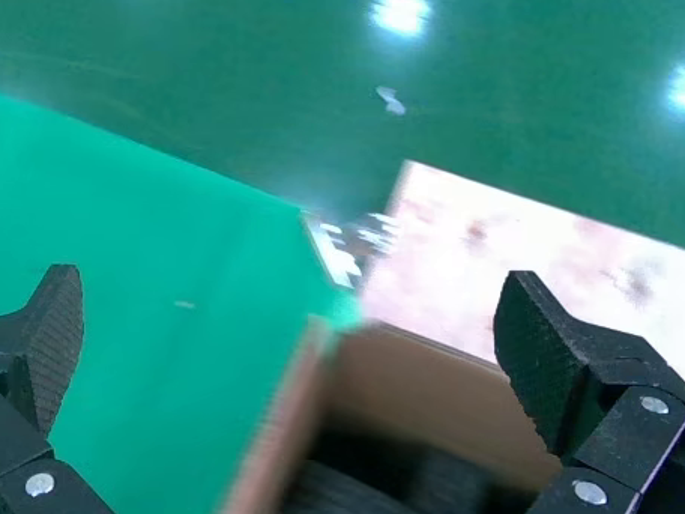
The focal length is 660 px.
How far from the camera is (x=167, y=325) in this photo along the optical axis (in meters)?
0.52

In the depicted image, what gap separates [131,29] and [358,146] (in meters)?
0.27

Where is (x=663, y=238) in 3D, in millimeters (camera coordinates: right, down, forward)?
(251, -15, 557)

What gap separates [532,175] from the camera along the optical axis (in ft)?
1.90

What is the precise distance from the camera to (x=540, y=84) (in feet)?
2.00

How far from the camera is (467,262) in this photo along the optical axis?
54.6cm

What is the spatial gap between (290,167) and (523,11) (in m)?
0.27

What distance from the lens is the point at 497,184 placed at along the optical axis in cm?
57.6

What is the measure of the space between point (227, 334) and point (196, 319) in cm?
3.0

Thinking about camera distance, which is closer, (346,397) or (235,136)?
(346,397)

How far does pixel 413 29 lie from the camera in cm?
63.3

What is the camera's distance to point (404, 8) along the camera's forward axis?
0.64m

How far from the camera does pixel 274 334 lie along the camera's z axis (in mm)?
520

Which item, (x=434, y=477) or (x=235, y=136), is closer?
(x=434, y=477)

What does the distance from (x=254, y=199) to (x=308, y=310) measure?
11.1 cm

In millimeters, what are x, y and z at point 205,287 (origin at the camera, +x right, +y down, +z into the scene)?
(-115, 26, 535)

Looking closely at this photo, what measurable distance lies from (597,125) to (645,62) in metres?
0.08

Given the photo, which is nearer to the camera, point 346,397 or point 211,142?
point 346,397

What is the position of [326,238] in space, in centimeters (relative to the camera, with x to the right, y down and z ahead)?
(-1.5, -1.6, 55.5)

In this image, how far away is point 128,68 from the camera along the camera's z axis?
623 millimetres

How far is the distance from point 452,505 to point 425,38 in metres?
0.41
